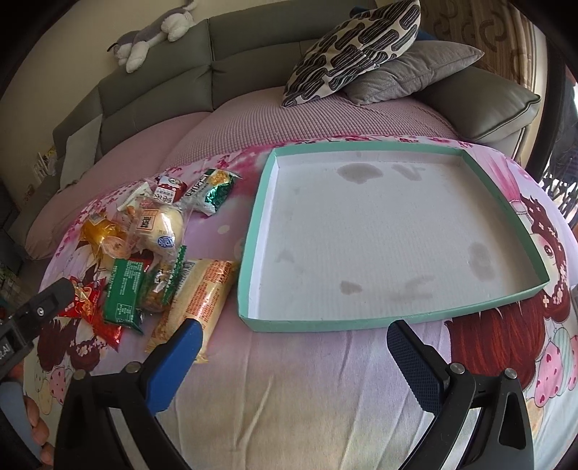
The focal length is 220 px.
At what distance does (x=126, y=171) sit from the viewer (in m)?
0.495

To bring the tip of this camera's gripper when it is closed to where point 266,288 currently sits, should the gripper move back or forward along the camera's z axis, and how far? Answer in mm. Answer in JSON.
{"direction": "forward", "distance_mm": 57}

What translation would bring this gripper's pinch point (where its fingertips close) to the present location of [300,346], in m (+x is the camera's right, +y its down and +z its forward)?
(0.004, 0.030, 0.025)

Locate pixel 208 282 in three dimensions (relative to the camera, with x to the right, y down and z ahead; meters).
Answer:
(-0.066, 0.021, 0.165)

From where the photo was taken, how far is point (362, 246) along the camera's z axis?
0.639ft

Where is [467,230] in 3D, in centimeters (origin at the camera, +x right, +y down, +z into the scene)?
(18.6, -2.6, 18.3)

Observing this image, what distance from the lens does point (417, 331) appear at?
0.143m

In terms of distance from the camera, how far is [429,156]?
251 millimetres

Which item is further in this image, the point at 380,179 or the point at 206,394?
the point at 380,179

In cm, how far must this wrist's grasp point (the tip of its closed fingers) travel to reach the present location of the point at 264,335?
4.9

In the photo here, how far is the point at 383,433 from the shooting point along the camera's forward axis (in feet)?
0.341

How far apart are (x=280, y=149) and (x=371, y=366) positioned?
267mm

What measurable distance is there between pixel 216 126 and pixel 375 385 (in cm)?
57.8

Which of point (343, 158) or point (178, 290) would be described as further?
point (343, 158)

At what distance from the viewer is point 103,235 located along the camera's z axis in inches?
9.26

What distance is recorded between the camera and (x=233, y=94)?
0.719 m

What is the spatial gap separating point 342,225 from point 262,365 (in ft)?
0.481

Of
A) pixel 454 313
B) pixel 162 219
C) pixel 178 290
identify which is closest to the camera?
pixel 454 313

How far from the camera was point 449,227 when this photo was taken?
19.0 cm

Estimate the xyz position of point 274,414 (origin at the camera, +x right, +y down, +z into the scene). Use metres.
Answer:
(-0.013, 0.111, 0.126)

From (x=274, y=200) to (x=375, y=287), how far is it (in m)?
0.150

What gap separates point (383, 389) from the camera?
12.4 centimetres

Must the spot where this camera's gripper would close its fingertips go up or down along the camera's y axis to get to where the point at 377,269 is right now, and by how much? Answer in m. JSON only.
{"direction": "up", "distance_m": 0.025}

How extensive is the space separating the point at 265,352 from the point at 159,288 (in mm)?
104

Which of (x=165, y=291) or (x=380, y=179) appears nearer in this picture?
(x=165, y=291)

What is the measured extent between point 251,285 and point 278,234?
0.218 feet

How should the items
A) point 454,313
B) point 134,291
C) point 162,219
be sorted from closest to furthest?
point 454,313 < point 134,291 < point 162,219
